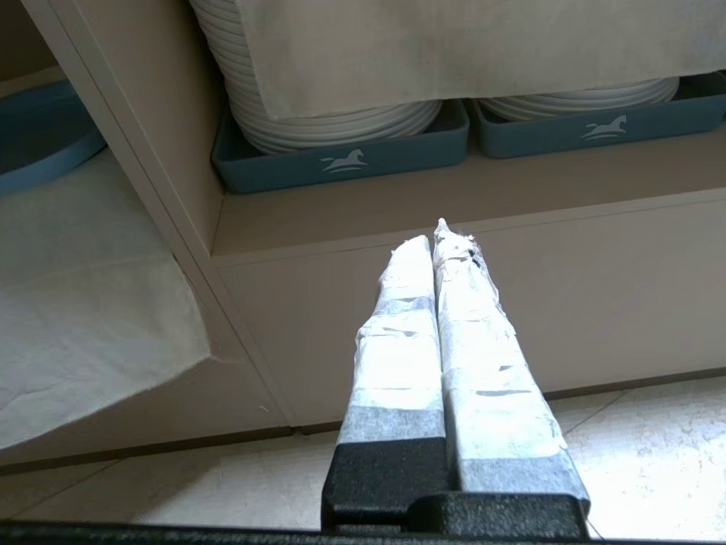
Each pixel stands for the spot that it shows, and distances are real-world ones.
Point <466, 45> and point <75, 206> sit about 15 in from each other.
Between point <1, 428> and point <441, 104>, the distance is 22 in.
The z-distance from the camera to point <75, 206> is 18 in.
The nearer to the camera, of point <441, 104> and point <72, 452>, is point <441, 104>.
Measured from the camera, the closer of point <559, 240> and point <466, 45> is point <466, 45>.
